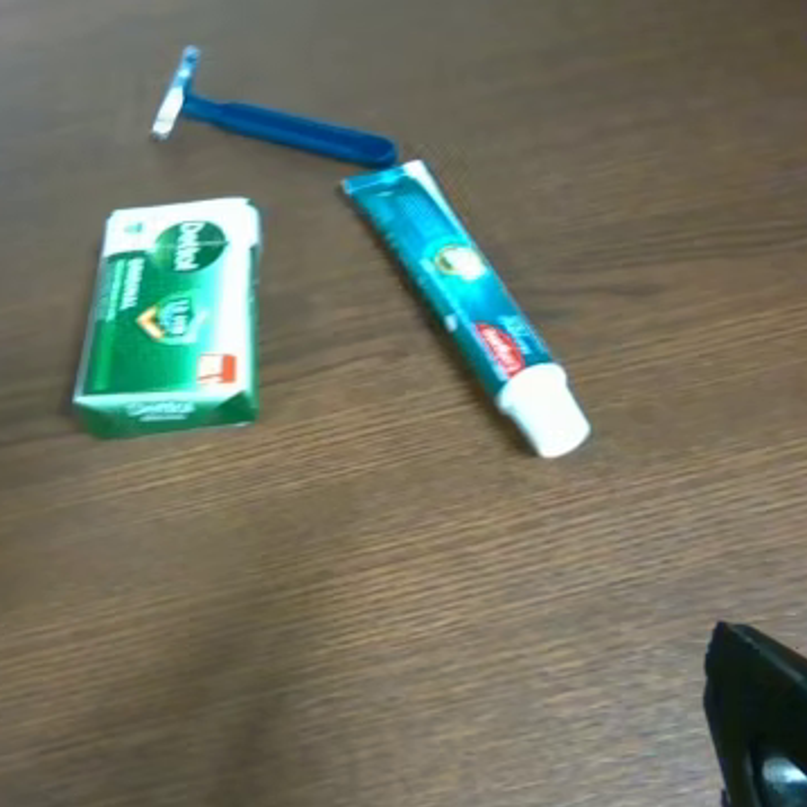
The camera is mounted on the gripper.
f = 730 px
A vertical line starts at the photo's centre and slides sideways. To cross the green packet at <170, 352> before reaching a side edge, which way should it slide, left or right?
Left.

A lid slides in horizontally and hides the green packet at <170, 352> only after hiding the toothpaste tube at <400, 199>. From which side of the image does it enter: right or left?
Right.

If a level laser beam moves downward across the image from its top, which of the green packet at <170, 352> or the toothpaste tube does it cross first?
The toothpaste tube.

